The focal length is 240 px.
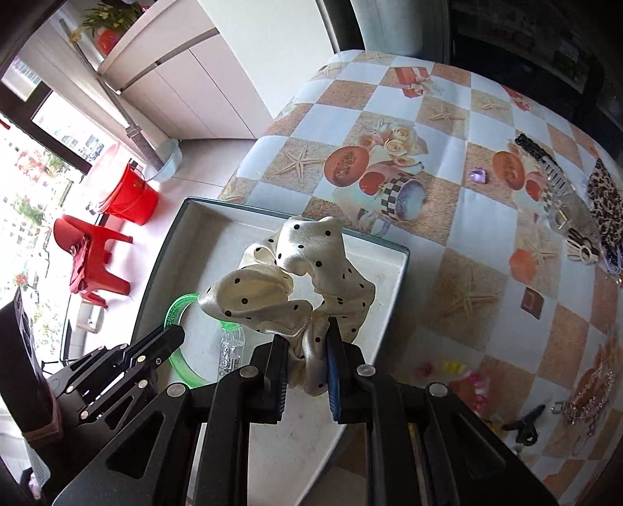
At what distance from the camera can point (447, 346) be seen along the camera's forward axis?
0.148 meters

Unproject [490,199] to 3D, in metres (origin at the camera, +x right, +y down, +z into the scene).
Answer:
(0.169, -0.061, 0.164)

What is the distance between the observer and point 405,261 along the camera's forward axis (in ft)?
0.463

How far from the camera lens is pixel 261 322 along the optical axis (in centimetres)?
9.8

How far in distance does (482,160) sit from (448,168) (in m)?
0.045

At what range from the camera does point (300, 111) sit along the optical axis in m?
0.261

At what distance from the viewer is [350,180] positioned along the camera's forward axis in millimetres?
210

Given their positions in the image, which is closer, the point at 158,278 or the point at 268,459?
the point at 268,459

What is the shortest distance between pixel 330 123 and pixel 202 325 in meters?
0.254

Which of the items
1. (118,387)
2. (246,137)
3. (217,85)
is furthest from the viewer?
(246,137)

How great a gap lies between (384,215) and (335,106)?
167mm

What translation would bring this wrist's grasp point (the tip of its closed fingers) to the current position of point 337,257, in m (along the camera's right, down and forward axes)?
(0.013, -0.040, -0.028)

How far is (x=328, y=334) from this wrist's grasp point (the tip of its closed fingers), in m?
0.030

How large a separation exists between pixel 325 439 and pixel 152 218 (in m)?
1.476

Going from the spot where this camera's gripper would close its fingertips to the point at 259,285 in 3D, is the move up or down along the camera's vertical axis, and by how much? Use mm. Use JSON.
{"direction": "up", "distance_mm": 29}

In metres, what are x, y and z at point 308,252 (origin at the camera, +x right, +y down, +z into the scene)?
(0.001, -0.006, 0.099)

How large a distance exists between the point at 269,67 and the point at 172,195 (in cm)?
105.4

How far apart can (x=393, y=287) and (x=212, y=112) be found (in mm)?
1121

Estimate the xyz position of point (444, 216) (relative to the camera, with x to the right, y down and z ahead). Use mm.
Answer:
(118, -42, 176)

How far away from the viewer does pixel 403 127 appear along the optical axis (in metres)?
0.211

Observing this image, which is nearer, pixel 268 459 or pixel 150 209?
pixel 268 459

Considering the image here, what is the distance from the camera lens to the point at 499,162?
0.168 metres

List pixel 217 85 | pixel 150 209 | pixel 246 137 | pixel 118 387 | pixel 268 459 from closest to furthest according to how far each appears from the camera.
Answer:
1. pixel 118 387
2. pixel 268 459
3. pixel 217 85
4. pixel 246 137
5. pixel 150 209

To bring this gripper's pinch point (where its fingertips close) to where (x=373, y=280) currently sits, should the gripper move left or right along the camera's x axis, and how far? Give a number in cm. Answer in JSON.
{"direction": "right", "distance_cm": 4.9}

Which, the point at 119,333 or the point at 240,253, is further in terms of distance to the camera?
the point at 119,333

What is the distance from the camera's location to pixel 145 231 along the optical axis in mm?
1203

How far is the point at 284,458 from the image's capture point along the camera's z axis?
15.2 centimetres
